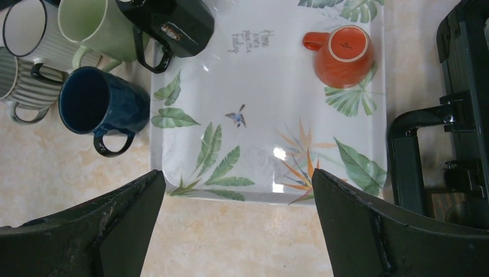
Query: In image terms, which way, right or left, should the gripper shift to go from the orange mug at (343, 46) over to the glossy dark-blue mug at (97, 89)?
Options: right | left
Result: left
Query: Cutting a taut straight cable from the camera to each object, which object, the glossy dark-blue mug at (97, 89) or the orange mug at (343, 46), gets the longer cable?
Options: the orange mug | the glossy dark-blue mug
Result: the glossy dark-blue mug
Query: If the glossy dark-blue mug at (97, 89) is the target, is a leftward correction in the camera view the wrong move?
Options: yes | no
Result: no
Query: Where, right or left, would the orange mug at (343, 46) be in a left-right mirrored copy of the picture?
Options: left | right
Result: left
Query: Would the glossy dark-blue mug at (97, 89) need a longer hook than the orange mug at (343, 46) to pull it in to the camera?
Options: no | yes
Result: yes
